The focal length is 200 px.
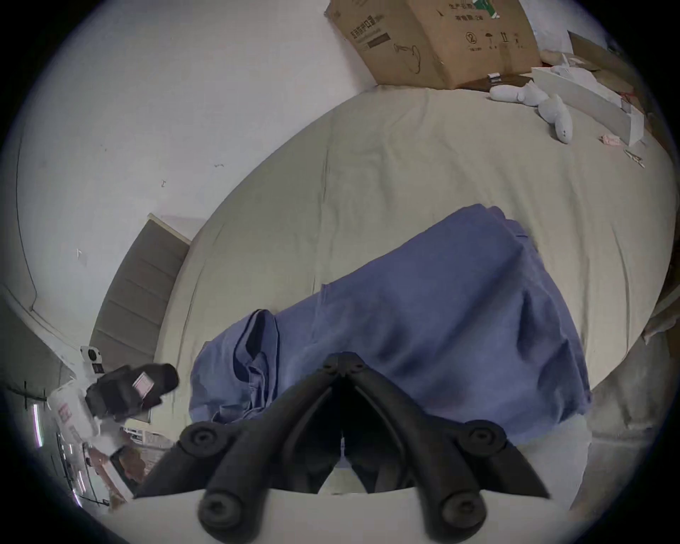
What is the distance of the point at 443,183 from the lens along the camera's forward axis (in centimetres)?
20.1

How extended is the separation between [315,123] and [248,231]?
670 mm

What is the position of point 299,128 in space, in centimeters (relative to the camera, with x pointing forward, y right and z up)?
(83.8, -20.3, 72.8)

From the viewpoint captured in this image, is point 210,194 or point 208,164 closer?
point 208,164

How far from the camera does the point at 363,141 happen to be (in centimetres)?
36.5

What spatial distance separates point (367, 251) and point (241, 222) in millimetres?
462

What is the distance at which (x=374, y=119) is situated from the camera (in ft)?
1.33

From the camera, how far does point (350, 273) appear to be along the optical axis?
214 millimetres

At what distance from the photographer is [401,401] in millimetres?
64

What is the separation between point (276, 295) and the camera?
0.27 metres

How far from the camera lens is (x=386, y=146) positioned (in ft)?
1.00

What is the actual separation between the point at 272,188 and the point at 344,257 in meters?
0.41

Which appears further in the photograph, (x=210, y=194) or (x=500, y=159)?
(x=210, y=194)

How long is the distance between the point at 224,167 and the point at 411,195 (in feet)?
3.59

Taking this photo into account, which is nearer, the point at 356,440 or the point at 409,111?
the point at 356,440

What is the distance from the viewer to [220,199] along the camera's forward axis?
102.5 cm

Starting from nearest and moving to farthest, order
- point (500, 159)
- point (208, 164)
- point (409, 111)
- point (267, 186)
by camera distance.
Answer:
point (500, 159) < point (409, 111) < point (267, 186) < point (208, 164)

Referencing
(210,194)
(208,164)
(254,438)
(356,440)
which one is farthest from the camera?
(210,194)

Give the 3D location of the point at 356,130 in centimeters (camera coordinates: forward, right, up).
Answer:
(42.0, 4.2, 35.1)

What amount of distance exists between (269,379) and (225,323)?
18.2 centimetres

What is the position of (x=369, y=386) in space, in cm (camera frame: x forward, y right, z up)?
(7.4, 1.2, -4.7)

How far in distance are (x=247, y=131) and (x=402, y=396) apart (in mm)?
1154

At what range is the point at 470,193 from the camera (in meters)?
0.17
